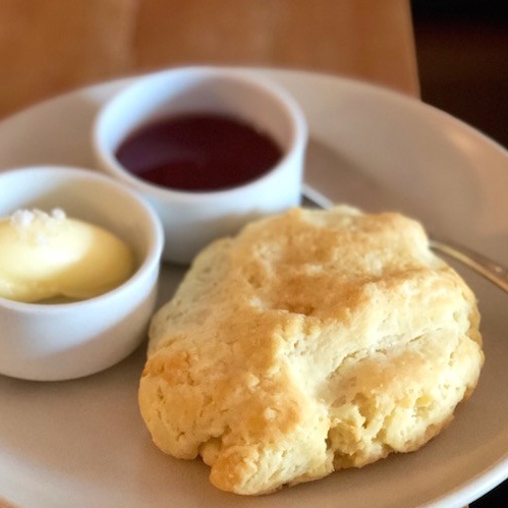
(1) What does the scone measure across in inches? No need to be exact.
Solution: 4 inches
